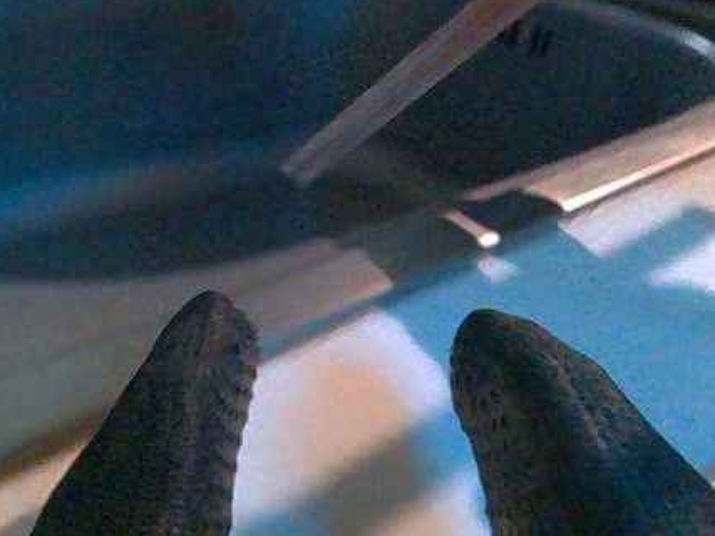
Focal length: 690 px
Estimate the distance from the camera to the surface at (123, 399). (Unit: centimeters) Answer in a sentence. From the look of it, the surface at (123, 399) is 7.3cm from the camera.
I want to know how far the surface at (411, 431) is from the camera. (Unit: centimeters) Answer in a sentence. The z-distance from the camera to the surface at (411, 431) is 13.4cm.
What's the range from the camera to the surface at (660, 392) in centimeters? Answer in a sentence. Seen from the camera, the surface at (660, 392) lies at a depth of 15.4cm.
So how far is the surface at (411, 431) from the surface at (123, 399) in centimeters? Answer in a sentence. The 3D distance between the surface at (411, 431) and the surface at (123, 399) comes to 7.3cm.
